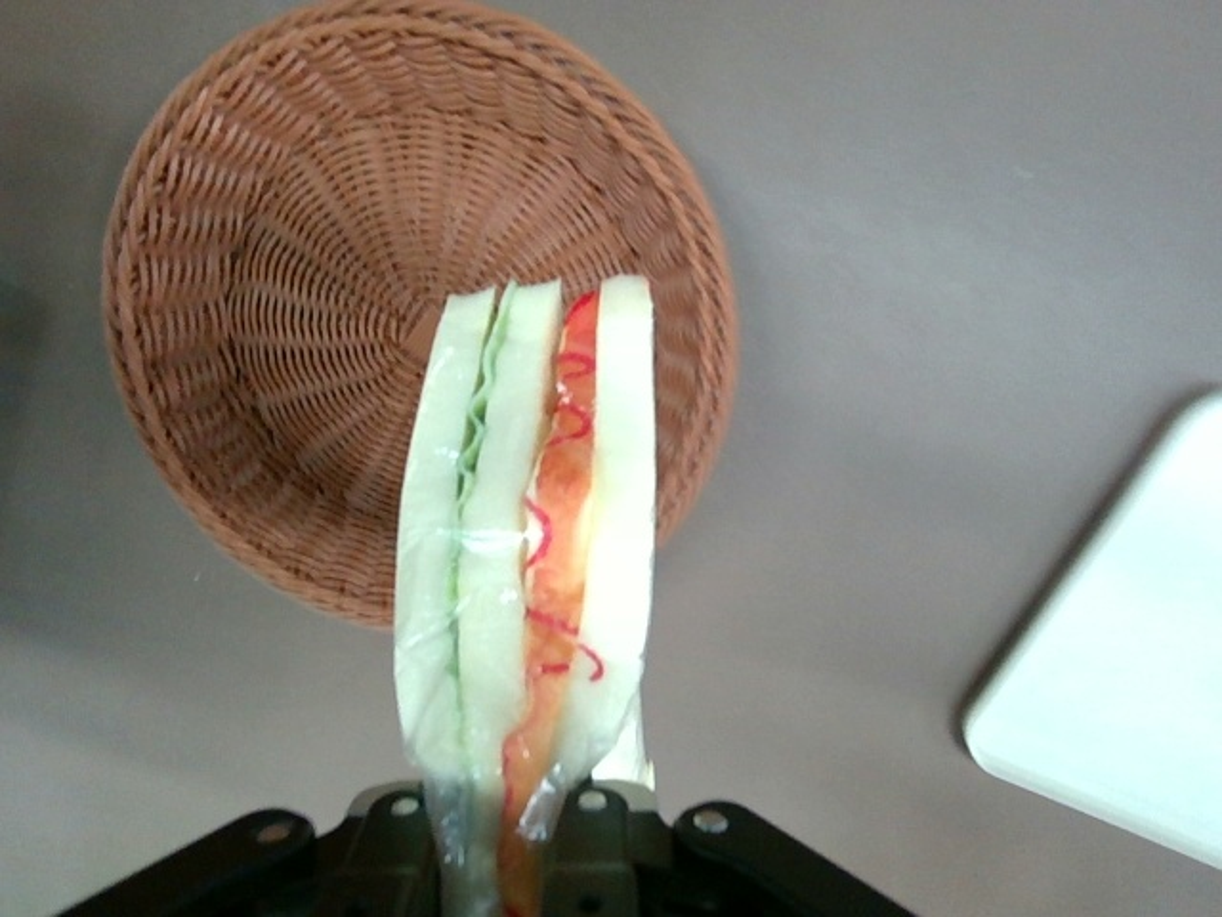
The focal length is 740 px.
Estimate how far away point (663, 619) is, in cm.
44.9
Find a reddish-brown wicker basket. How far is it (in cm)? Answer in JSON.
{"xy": [371, 161], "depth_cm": 35.7}
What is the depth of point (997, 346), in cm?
39.5
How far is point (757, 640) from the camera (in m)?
0.452
